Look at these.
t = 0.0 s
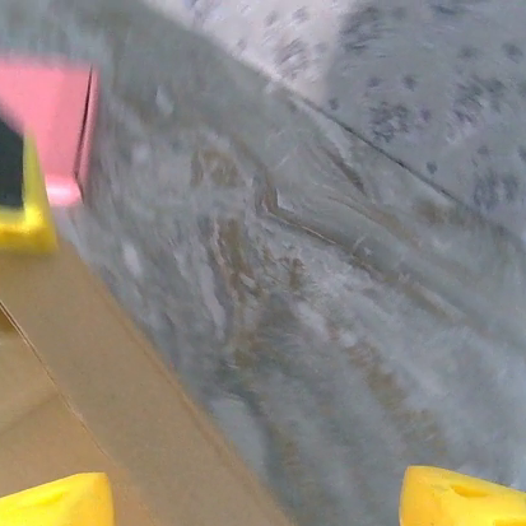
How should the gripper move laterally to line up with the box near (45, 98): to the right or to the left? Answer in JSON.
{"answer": "left"}

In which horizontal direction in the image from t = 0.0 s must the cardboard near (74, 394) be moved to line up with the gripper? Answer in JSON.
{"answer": "right"}

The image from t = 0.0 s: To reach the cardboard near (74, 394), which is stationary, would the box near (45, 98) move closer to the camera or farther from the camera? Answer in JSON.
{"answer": "closer"}

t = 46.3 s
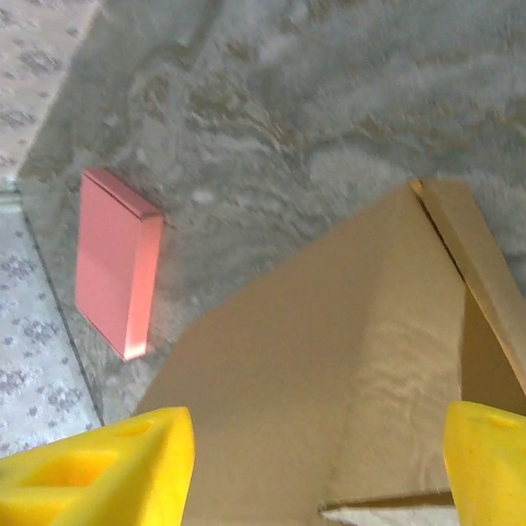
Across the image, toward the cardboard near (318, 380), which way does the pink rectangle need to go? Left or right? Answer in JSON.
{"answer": "right"}

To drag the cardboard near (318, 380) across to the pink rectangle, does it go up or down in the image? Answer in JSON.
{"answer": "up"}

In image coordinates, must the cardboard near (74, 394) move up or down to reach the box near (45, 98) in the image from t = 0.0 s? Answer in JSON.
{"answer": "up"}

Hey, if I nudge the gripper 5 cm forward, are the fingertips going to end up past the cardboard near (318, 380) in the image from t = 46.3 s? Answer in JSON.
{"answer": false}

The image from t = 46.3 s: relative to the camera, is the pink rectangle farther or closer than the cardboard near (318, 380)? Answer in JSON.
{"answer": "farther"}

